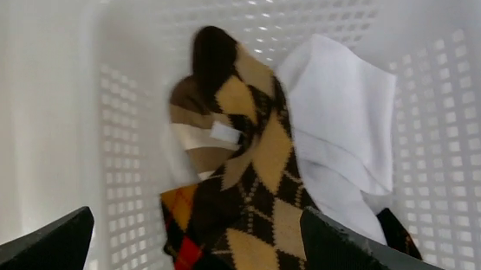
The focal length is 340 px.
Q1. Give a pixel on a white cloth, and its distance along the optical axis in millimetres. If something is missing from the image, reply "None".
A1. [342, 122], 293 mm

